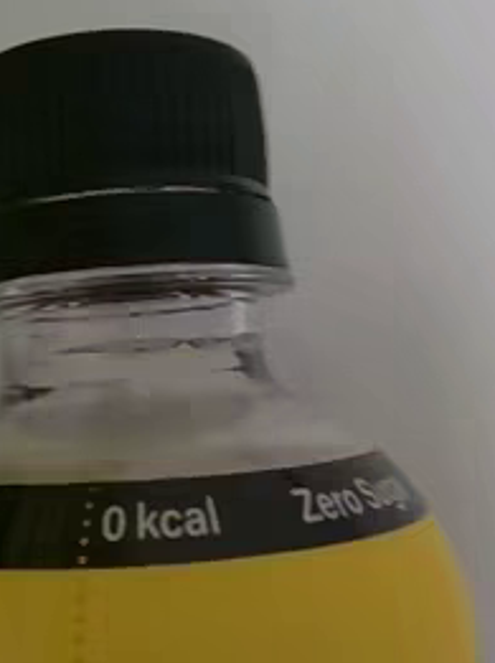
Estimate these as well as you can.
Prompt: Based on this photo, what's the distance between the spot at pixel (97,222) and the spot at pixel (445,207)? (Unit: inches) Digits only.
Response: 2.2

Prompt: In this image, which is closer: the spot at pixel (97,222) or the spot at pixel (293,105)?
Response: spot at pixel (97,222)

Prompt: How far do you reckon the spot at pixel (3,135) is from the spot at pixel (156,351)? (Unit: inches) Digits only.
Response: 1.1

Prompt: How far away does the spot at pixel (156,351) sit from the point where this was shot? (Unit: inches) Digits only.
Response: 4.1

